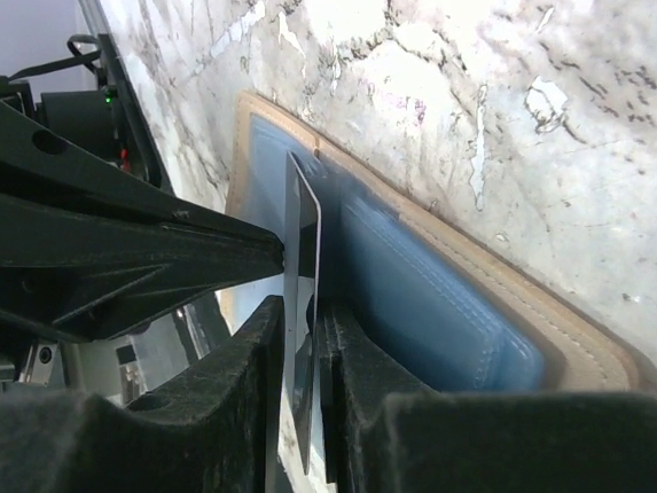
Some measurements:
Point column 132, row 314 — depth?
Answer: 0.183 m
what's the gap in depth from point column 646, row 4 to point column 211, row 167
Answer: 0.185 m
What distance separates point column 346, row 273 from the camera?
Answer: 0.145 m
